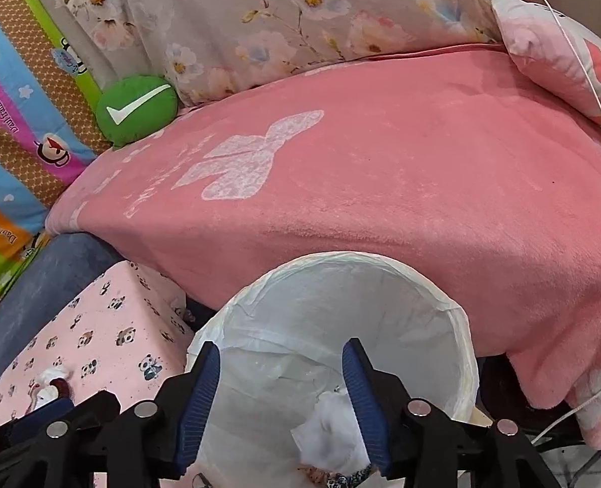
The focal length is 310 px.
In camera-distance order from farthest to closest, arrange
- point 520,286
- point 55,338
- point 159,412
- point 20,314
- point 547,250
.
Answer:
point 20,314 > point 55,338 > point 520,286 > point 547,250 > point 159,412

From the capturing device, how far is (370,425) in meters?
0.082

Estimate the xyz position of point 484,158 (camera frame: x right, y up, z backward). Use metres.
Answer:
(0.207, 0.101, -0.300)

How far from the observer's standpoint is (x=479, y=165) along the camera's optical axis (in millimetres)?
296

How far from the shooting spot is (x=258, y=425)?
30.4cm

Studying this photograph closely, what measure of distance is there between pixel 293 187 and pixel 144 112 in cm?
99.4

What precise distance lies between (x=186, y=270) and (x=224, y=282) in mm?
98

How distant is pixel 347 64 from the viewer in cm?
77.1

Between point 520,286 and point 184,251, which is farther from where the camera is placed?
point 184,251

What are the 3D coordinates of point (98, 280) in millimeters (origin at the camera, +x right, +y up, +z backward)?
(-364, -59, -478)

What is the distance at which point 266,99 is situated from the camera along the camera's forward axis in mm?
739

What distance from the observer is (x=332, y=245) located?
325 millimetres

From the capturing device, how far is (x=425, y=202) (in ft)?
0.936

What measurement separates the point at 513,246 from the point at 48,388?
0.529 m

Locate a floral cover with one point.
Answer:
[279, 2]

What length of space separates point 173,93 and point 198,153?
0.699m

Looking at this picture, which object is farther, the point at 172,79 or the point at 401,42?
the point at 172,79

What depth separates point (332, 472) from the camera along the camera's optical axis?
29.9 cm
